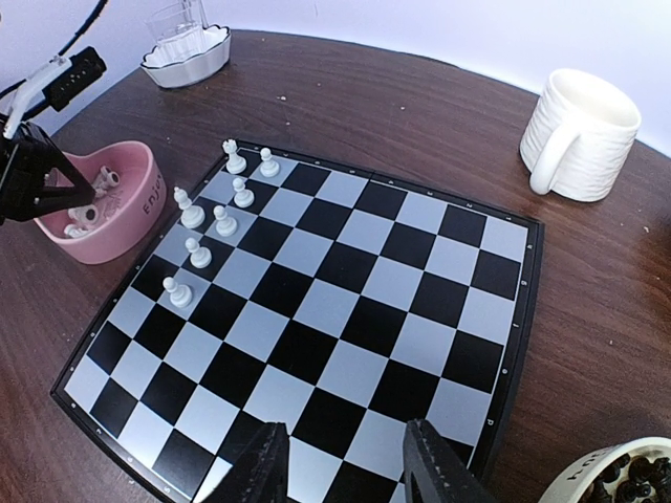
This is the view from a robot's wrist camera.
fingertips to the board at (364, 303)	5.0 inches
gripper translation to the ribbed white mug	7.3 inches to the right, 3.0 inches up, 7.1 inches forward
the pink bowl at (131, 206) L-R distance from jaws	6.9 inches to the left
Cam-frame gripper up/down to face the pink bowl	up
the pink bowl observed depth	10.1 inches
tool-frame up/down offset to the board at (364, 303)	1.2 inches down
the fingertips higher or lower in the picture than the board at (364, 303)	lower
